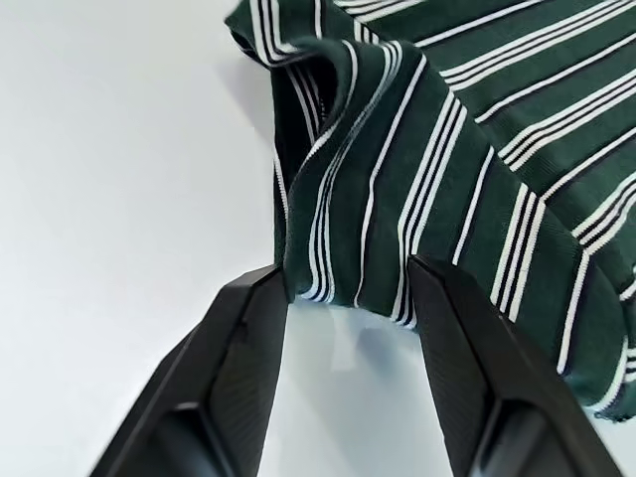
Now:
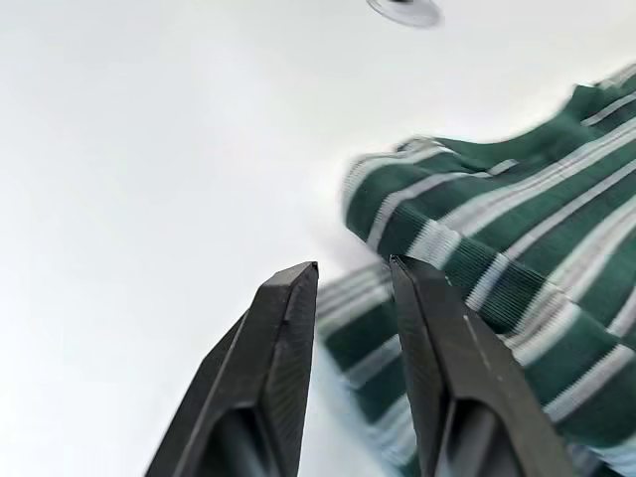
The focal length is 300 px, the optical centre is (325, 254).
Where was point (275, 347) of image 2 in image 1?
on the gripper
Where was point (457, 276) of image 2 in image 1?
moved
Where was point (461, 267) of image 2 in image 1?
moved
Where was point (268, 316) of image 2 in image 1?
on the gripper
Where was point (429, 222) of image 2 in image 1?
moved
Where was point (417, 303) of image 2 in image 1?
on the gripper
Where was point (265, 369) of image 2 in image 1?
on the gripper
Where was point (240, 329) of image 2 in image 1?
on the gripper
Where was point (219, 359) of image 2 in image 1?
on the gripper
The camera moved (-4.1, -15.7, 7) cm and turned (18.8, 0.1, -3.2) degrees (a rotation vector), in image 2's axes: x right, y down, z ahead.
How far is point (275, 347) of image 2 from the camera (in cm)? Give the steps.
In image 1: it moves with the camera, so can't triangulate
Estimated depth ≈ 6.1 cm
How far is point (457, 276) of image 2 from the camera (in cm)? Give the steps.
In image 1: it moved, so can't triangulate
Estimated depth ≈ 11.2 cm
